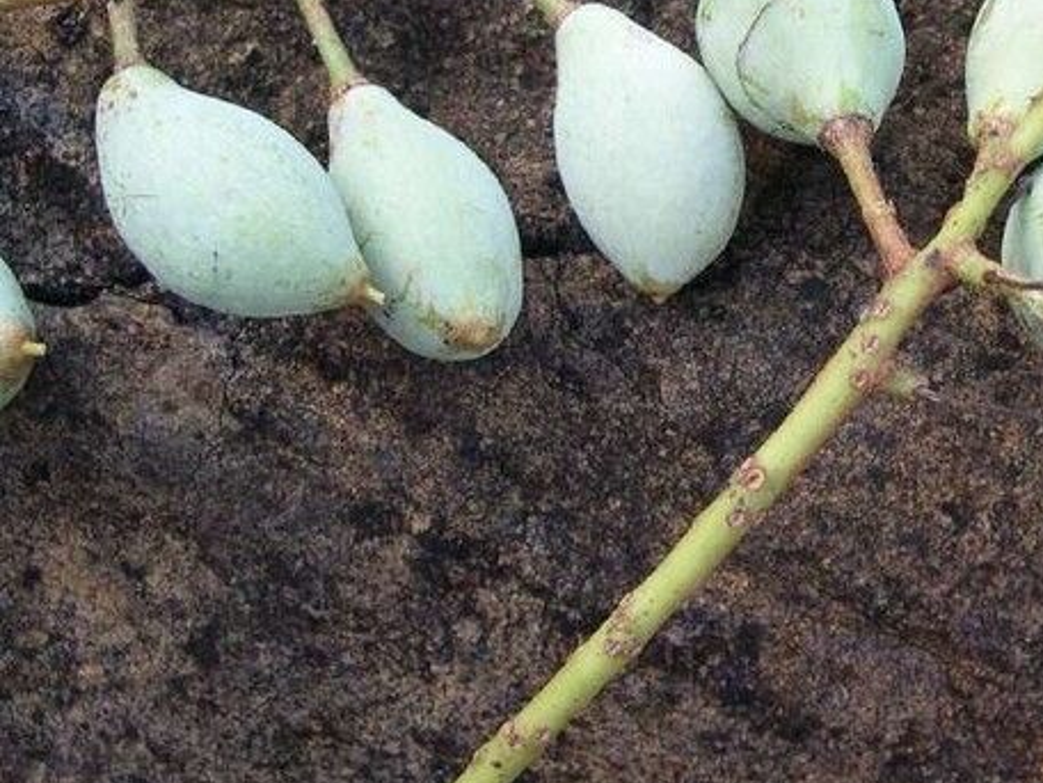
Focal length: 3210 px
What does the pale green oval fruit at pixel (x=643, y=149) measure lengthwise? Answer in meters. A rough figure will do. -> Around 0.04 m, longest side.
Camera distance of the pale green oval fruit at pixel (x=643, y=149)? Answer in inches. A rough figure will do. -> Estimated at 17 in.
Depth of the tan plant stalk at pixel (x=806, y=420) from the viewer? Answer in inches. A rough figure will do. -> Around 15 in.
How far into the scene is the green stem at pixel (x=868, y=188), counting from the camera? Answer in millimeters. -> Maybe 413 mm.
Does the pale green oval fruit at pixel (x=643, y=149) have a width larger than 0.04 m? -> no
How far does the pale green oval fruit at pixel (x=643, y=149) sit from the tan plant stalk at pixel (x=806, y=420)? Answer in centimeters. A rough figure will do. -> The distance is about 5 cm.
